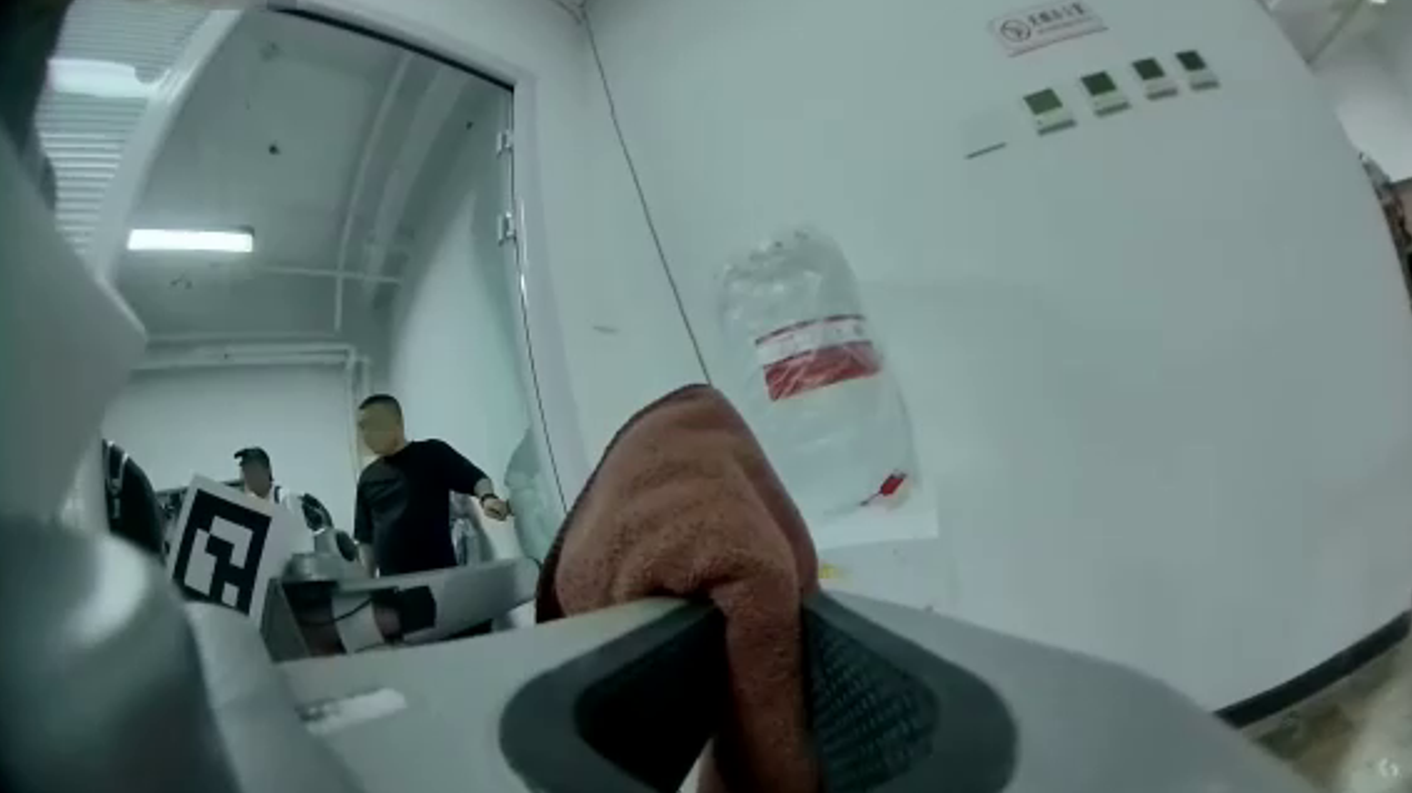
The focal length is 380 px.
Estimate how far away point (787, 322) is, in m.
0.533
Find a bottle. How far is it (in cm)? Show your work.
Pixel: (817, 392)
Edges: (758, 249), (857, 505)
Span in pixels = sqrt((857 - 758)^2 + (505 - 249)^2) = 274 px
Physical span ≈ 40.6 cm
Distance from the camera = focal length * physical span / span in pixels = 380 * 40.6 / 274 = 56.3 cm
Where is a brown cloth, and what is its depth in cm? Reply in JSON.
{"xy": [682, 512], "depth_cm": 10.1}
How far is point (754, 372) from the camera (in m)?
0.565
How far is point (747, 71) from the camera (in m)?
0.790
